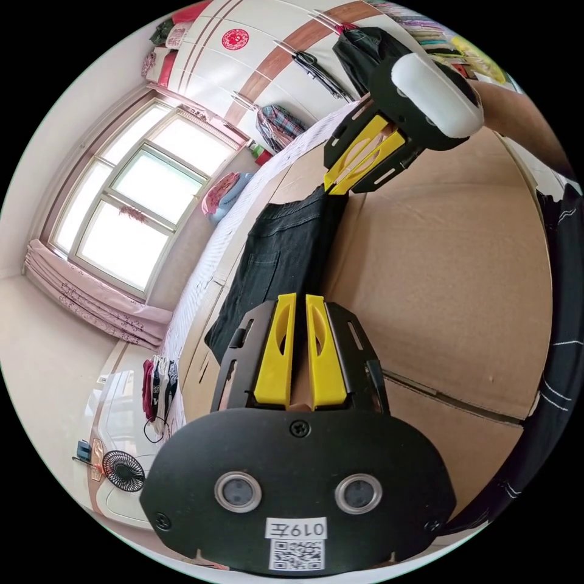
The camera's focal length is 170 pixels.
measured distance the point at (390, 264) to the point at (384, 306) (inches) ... 2.2
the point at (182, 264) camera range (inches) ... 84.4
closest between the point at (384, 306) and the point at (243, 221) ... point at (384, 306)
